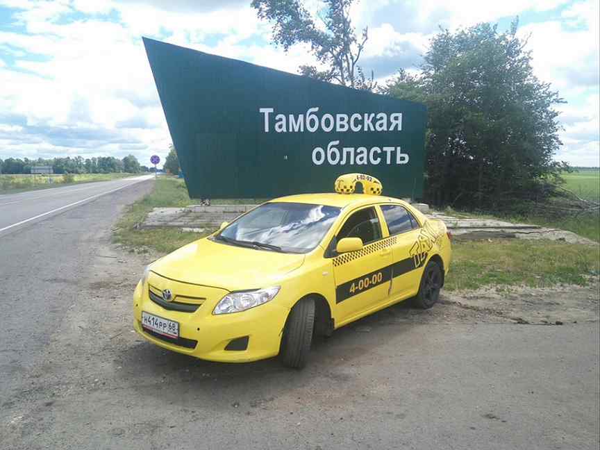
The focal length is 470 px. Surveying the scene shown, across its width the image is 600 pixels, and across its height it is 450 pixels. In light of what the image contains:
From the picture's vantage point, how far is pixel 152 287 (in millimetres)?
4105

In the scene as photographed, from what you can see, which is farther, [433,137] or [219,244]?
[433,137]

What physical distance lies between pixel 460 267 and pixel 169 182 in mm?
48007

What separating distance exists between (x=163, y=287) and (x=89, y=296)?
2735 mm

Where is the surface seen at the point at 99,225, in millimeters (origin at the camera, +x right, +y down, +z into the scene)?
(-5587, 10, 13016)

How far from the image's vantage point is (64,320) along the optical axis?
5.19 metres

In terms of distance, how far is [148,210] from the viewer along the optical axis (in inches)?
651

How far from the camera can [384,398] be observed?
3.67m

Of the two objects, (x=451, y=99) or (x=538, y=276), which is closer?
(x=538, y=276)

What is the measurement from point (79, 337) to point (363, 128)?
920 centimetres

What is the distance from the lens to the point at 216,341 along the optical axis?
365cm

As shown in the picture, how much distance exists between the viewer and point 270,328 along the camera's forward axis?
3.78m

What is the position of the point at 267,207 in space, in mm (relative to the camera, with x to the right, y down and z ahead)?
(-392, -215, 5664)

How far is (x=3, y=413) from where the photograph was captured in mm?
3264

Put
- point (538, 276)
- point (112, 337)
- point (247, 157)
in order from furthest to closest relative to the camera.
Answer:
point (247, 157)
point (538, 276)
point (112, 337)

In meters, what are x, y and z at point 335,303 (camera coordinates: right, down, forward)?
(0.33, 0.75, 4.43)

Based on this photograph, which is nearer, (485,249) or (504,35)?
(485,249)

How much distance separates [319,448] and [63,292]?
4694 millimetres

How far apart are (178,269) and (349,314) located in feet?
5.70

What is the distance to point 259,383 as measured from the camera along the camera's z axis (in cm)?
385

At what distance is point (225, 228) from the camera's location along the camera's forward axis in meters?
5.43

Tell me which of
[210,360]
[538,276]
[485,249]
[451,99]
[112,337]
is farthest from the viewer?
[451,99]

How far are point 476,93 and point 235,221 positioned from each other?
2014 cm
